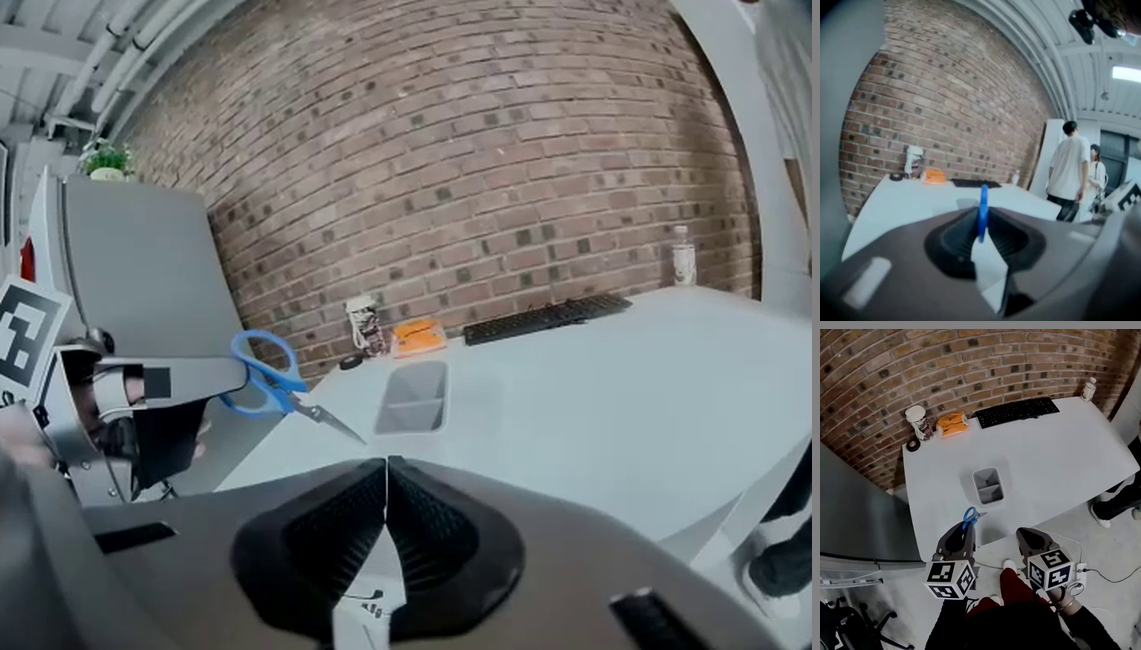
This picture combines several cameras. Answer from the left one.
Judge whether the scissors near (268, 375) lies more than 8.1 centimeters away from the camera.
Yes.
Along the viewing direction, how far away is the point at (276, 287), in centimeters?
75.8 centimeters.
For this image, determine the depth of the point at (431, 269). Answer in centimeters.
67.7 centimeters.
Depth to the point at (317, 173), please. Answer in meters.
0.643 meters.
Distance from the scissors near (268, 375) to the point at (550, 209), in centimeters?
75.1 centimeters.
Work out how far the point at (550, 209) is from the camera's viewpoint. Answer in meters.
0.586 meters.
